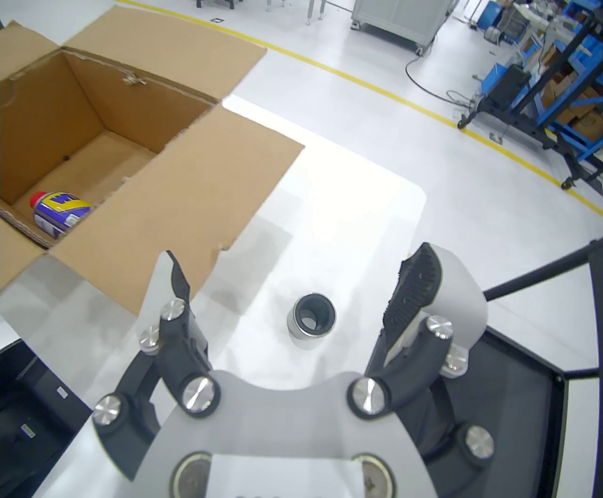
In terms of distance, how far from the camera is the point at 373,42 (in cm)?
235.8

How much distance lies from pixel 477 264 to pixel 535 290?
0.36m

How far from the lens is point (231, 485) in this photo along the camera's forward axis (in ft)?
0.14

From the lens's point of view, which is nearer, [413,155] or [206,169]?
[206,169]

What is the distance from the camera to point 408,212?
0.43m

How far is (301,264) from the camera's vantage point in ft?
1.18

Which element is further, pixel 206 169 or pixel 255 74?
pixel 255 74

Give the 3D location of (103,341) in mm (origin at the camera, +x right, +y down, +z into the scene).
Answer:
(-251, 128, 278)

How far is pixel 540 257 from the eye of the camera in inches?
48.92

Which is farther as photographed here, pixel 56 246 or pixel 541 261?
pixel 541 261

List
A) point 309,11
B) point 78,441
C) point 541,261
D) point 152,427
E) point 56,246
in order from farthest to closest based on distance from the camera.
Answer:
1. point 309,11
2. point 541,261
3. point 78,441
4. point 56,246
5. point 152,427

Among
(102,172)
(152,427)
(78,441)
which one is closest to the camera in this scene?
(152,427)

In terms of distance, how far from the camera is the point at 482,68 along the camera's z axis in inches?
97.34

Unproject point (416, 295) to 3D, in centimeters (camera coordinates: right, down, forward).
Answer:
(4.6, 2.0, 8.5)

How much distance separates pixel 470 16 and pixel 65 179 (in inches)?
243.25

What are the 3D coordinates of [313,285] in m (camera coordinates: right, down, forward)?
(0.026, 0.066, 0.345)

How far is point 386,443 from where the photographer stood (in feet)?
0.16

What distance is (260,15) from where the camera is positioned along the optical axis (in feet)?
7.75

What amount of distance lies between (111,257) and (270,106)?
1728 millimetres

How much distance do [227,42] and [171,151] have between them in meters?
0.21

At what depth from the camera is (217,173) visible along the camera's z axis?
0.22m

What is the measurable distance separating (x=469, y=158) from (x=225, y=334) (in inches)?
79.49

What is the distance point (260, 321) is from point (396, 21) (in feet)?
11.15
